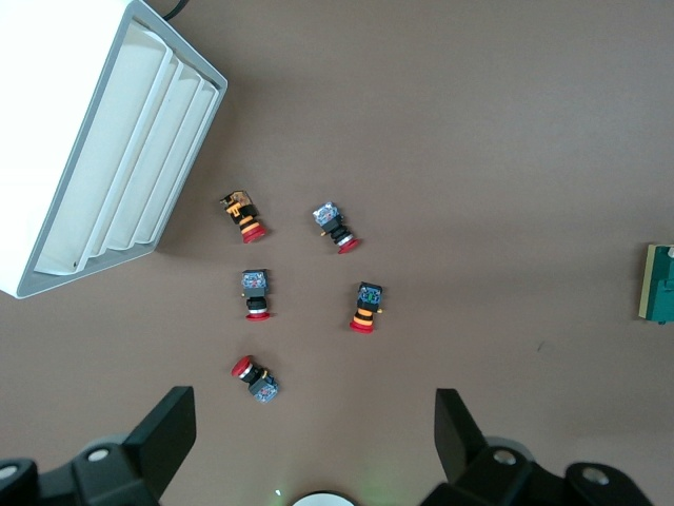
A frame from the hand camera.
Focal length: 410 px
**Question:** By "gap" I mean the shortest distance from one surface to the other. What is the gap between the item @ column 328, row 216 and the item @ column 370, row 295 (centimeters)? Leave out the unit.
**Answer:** 5.4

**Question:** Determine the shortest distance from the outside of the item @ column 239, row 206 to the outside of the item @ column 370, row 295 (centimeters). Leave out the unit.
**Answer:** 16.4

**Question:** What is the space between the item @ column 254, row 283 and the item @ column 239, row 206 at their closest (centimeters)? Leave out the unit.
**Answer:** 4.3

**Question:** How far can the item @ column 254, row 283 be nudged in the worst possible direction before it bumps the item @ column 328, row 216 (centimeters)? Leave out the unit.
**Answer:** 11.0

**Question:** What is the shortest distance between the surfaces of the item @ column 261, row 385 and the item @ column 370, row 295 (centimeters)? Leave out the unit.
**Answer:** 15.6

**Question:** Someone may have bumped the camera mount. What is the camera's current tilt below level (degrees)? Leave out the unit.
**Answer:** 80

